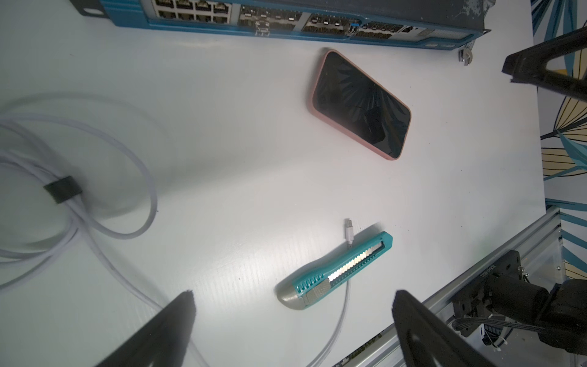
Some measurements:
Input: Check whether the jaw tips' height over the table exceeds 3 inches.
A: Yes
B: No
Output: A: Yes
